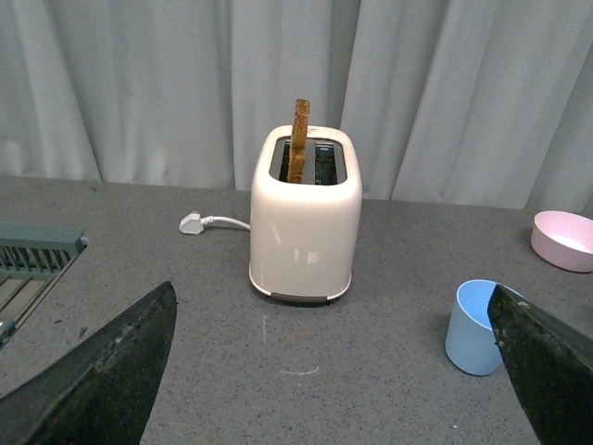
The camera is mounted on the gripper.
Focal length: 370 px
Hey, how wide's the cream toaster? Give it in cm. Around 12.1 cm.
How far from the camera would you say the cream toaster is? Give it in cm. Around 39.9 cm.
distance camera the white plug
Give it in cm. Around 58.3 cm.
